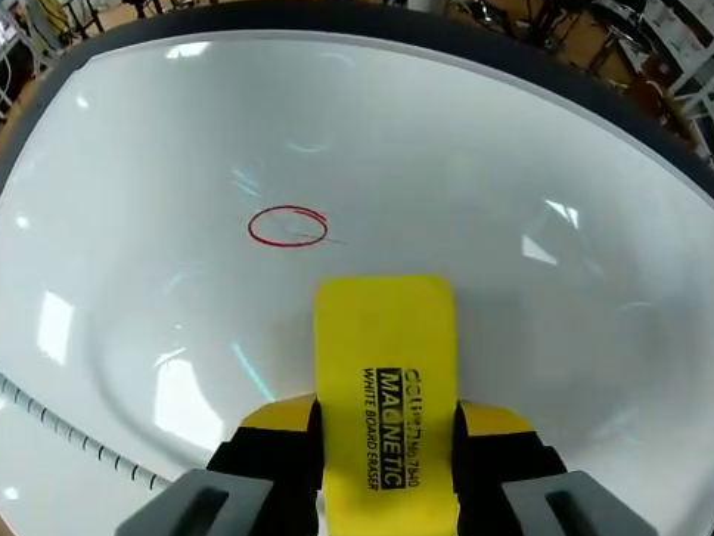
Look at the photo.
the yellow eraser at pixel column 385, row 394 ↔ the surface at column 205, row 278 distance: 9.8cm
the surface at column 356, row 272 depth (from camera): 13.6cm
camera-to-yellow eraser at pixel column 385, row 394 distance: 9.1cm
